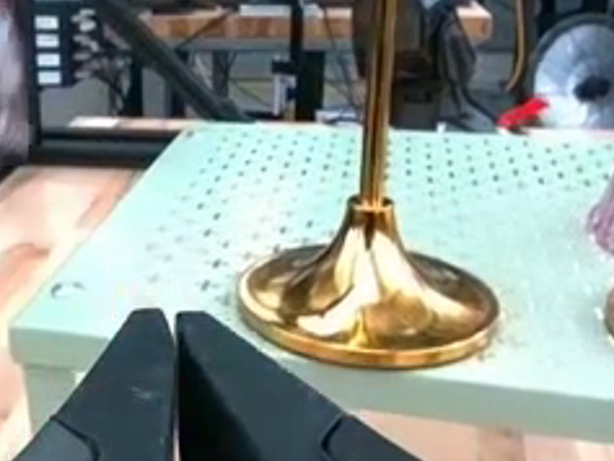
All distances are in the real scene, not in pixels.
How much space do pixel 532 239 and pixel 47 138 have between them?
24.70 inches

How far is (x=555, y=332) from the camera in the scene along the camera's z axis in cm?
23.2

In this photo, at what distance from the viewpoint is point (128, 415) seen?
0.243 feet

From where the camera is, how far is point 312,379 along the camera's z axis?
0.687 feet

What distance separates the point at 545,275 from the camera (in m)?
0.26

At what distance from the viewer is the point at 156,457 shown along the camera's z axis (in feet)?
0.22

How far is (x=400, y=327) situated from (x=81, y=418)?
0.15 metres

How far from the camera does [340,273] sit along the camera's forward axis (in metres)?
0.22

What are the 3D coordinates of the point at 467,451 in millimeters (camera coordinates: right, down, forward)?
(69, 99, 409)

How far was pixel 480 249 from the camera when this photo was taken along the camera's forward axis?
279 millimetres

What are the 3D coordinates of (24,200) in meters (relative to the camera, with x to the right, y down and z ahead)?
(-0.239, -0.025, 0.691)

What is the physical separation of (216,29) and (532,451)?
146.6 cm

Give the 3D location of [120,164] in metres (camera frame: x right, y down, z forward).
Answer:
(-0.176, -0.062, 0.783)

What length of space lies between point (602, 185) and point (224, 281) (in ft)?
0.53

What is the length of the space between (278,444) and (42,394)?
168 mm

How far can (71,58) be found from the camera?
188.8 centimetres

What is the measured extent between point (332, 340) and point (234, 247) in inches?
2.84

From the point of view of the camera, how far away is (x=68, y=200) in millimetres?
696
